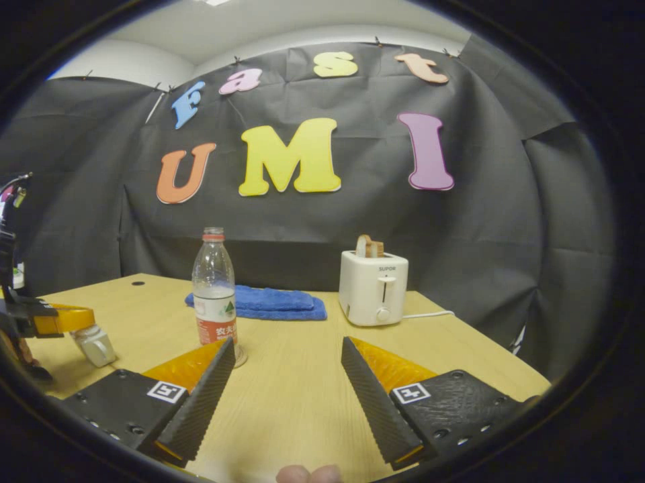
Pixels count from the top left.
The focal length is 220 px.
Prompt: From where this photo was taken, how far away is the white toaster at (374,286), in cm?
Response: Maybe 42.6 cm.

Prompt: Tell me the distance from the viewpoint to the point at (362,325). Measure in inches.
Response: Estimated at 17.3 in.

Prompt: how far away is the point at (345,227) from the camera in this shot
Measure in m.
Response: Roughly 0.655 m from the viewpoint.

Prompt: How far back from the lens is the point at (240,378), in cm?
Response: It's 23.4 cm away.

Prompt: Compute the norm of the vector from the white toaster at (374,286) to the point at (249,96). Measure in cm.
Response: Close to 99.2 cm.

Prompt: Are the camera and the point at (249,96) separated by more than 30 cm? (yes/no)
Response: Yes

